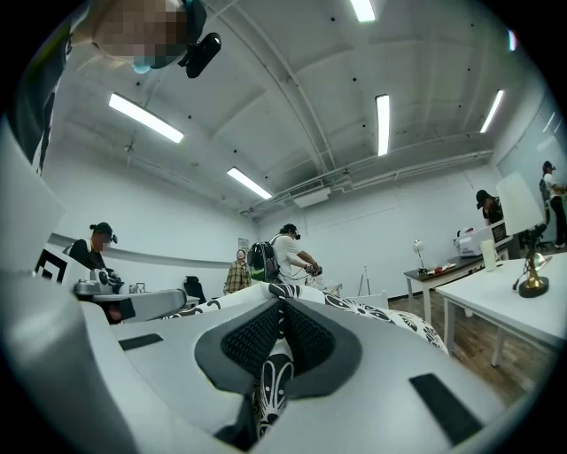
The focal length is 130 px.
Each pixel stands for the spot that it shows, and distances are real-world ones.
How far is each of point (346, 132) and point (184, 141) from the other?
3233 mm

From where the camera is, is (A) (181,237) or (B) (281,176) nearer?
(A) (181,237)

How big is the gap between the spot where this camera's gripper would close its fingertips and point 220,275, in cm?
345.4

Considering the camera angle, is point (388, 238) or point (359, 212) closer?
point (388, 238)

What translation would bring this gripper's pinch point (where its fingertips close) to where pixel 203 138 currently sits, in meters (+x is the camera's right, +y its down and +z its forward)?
(-1.442, -1.704, 1.807)

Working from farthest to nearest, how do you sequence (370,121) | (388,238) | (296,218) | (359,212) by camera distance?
(296,218)
(359,212)
(388,238)
(370,121)

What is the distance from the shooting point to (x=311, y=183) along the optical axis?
3.03 meters

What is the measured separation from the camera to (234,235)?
365.1cm

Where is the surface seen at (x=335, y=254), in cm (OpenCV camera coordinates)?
(133.5, 61.5, 329.8)

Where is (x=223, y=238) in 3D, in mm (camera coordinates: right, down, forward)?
(-1572, 204, 3320)

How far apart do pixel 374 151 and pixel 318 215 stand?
235.2cm

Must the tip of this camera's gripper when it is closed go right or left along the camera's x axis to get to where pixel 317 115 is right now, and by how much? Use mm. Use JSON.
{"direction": "right", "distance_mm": 637}

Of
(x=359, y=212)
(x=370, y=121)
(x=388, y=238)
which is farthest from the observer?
(x=359, y=212)

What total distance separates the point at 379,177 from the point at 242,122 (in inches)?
119.39

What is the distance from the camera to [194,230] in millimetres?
2657

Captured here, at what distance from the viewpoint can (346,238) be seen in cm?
323.5

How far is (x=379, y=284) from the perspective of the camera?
8.595ft

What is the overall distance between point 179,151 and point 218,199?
1.48m

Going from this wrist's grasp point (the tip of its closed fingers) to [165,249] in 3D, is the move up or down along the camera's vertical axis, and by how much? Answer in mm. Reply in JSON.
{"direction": "down", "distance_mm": 311}

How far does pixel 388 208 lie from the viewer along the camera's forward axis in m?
2.82

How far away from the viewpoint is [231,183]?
3091 millimetres

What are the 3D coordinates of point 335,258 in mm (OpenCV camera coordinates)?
(1330, 726, 3275)

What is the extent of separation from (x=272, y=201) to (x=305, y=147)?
176.5cm

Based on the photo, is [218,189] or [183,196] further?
[218,189]

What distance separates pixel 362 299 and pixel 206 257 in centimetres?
308.9

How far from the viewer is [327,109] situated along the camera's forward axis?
6.166ft

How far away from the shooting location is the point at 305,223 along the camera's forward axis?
388.0 cm
